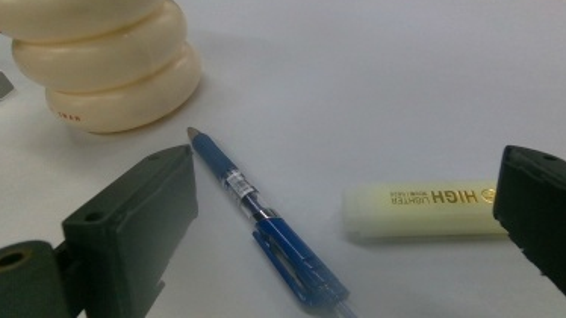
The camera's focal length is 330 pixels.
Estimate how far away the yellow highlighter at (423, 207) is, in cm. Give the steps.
Actual span ≈ 2.2 cm
Endpoints: (423, 183), (424, 235)
Span in the image = sqrt((424 - 423)^2 + (235 - 183)^2) = 52 px
Distance from the camera = focal length * actual span / span in the image = 330 * 2.2 / 52 = 14.0 cm
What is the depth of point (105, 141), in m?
0.21
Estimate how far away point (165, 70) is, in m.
0.21
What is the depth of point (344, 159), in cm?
18.2
